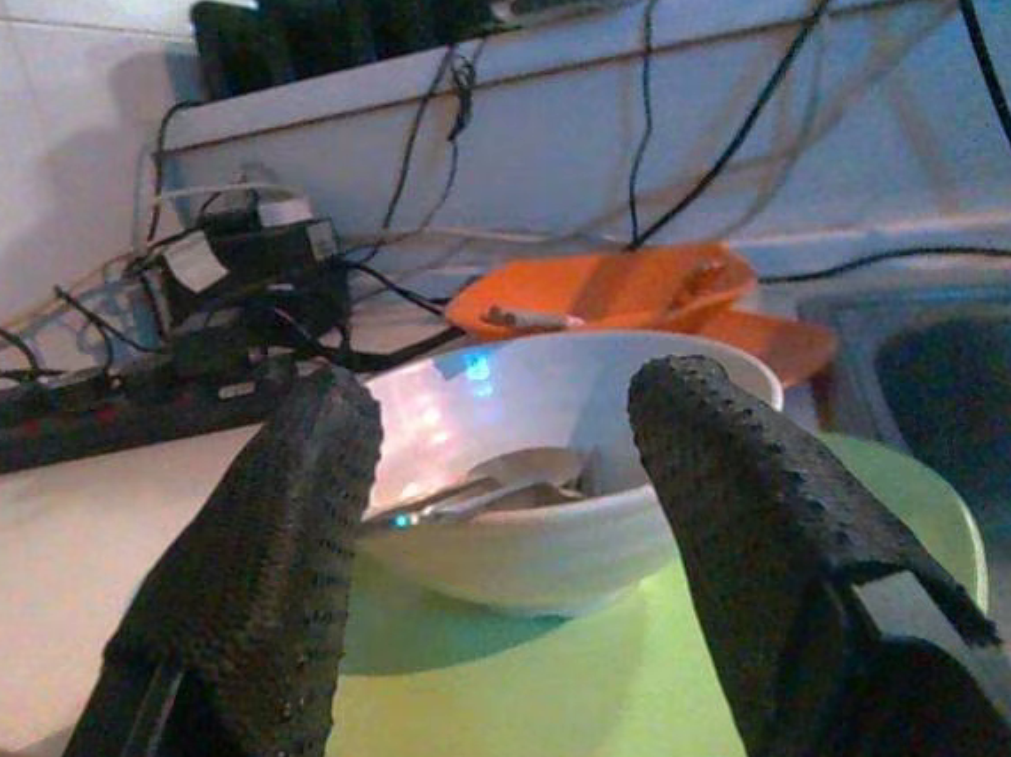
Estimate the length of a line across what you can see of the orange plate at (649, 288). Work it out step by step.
Real size ≈ 18.1 cm
Edges: (457, 297), (755, 284)
Apparent size = √((755 − 457)² + (297 − 284)²) = 298 px
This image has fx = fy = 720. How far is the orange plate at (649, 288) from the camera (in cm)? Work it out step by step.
Depth = focal length × real size / apparent size = 720 × 18.1 / 298 = 43.7 cm
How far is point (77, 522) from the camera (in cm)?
38.5
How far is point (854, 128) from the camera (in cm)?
52.2
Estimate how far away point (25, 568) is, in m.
0.343
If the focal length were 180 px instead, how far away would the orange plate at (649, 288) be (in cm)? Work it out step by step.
Depth = focal length × real size / apparent size = 180 × 18.1 / 298 = 10.9 cm
